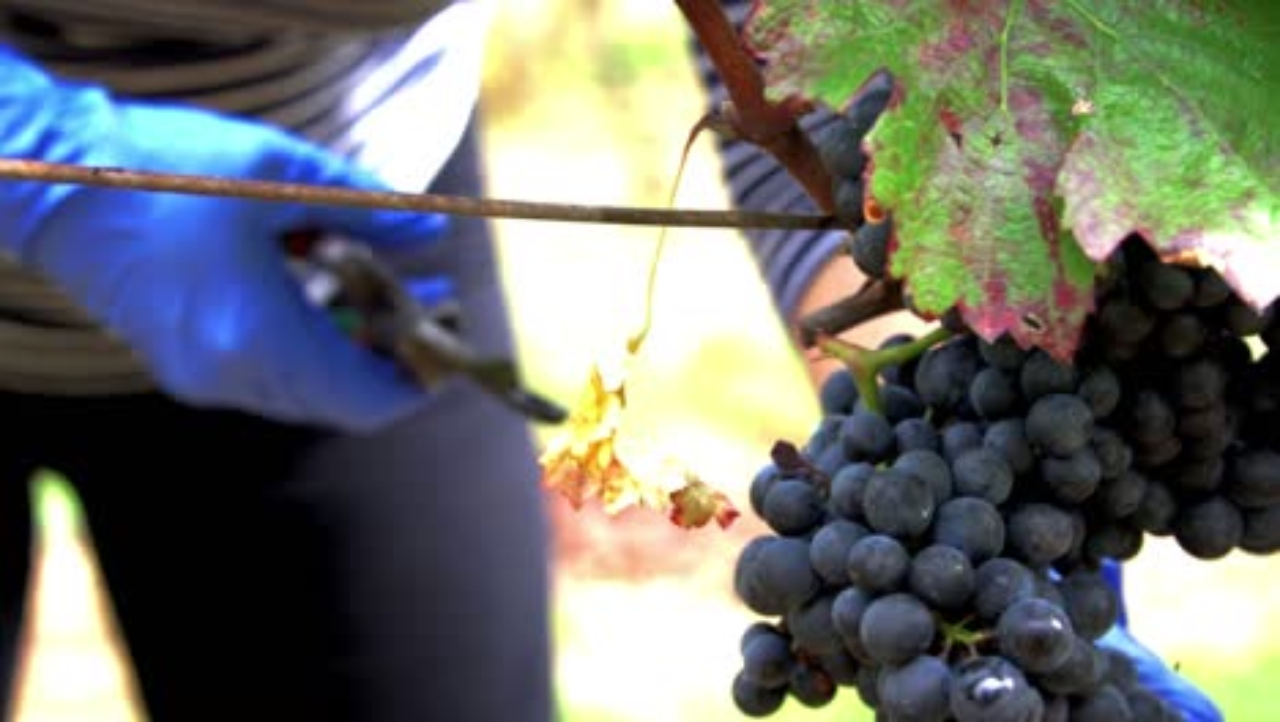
Operator: What depth would a depth sensor at the camera report for the grapevine leaf near [614, 474]? Answer in a sentence.
Robot: The camera is separated from the grapevine leaf near [614, 474] by 630 mm.
Operator: Give your best guess for how wide the single grape near [895, 627] is. Answer in a sentence.
Robot: In reality, the single grape near [895, 627] is 14 mm wide.
Operator: The grapevine leaf near [614, 474] — how wide is it in reality? Answer in a sentence.
Robot: The grapevine leaf near [614, 474] has a width of 37 mm.
Operator: Along the viewing direction, how far away is the pruning shears? Answer in a sentence.
Robot: Relative to the camera, the pruning shears sits at a depth of 1135 mm.
Operator: Roughly how far is the pruning shears near [403, 321] from the grapevine leaf near [614, 474] in the actual scene? Answer in a sentence.
Robot: The distance of the pruning shears near [403, 321] from the grapevine leaf near [614, 474] is about 512 mm.
